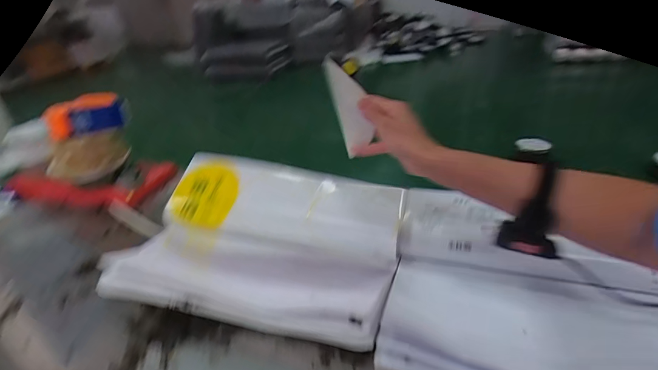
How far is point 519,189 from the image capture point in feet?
1.323

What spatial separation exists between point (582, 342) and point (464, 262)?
17.2cm

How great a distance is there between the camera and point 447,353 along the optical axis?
1.384 ft

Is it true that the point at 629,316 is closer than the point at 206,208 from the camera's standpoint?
Yes

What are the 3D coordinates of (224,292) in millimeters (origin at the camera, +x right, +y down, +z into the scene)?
(-150, 155, 533)

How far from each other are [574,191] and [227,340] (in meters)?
0.457

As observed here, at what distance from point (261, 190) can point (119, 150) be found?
0.426 m

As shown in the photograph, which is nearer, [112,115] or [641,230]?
[641,230]

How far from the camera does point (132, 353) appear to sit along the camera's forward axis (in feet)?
1.615

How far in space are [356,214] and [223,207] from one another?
0.840ft

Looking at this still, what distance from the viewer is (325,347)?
0.473 metres

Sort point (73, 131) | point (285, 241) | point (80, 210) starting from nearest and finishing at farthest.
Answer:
point (285, 241)
point (73, 131)
point (80, 210)

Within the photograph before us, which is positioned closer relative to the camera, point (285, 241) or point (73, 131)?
point (285, 241)

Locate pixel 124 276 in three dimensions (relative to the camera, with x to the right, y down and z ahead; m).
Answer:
(-0.320, 0.144, 0.578)

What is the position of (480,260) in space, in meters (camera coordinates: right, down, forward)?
(0.231, 0.115, 0.563)

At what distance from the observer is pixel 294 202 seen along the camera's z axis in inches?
25.76

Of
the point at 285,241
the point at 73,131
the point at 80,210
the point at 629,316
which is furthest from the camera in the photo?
the point at 80,210

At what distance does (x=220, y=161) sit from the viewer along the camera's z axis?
69.6 centimetres

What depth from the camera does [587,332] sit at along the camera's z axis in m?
0.458

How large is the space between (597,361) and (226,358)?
0.441 metres

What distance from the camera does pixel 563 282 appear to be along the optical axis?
1.710ft

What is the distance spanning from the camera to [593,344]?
1.456ft

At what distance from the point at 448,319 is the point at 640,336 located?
0.222 metres
